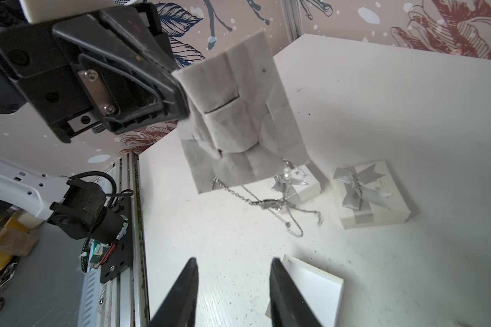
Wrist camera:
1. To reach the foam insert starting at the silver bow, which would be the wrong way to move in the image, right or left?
Right
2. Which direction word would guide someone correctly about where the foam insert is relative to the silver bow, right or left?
Left
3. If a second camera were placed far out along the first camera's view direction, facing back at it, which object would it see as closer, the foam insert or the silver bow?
The silver bow
